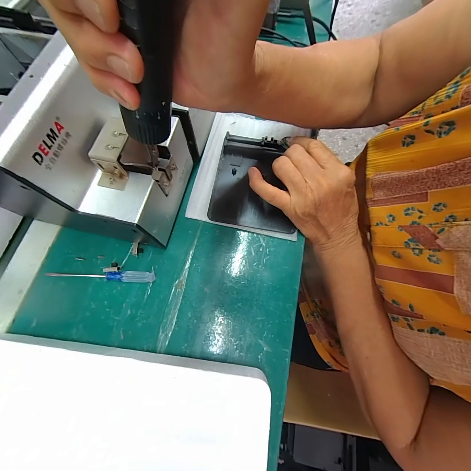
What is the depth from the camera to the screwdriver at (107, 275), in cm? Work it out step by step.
Edges: (49, 276), (155, 276)
True size parallel to the image plane ≈ 12.3 cm
Apparent size = 155 - 49 = 106 px
Focal length ≈ 210 px
Depth = focal length * true size / apparent size = 210 * 12.3 / 106 = 24.4 cm
